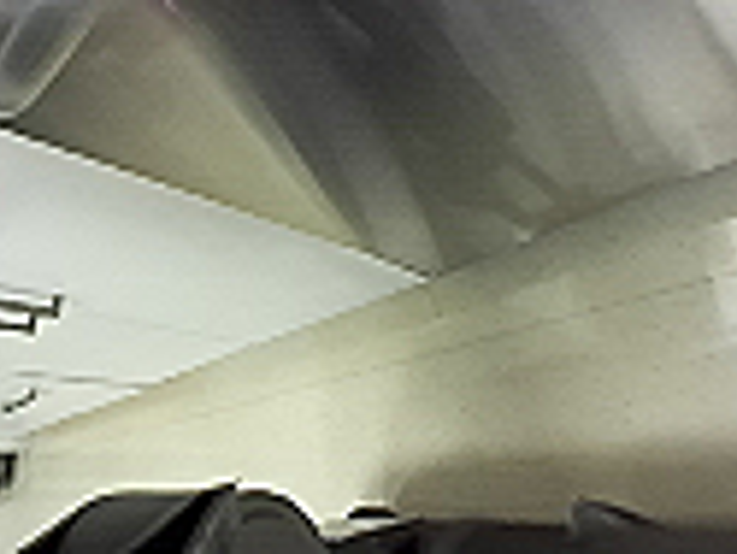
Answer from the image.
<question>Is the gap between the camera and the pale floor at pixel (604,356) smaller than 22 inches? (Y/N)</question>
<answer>N</answer>
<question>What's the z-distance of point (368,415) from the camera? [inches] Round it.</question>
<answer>41 inches</answer>
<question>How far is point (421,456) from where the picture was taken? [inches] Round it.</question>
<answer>37 inches</answer>
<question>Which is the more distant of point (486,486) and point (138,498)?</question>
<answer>point (486,486)</answer>
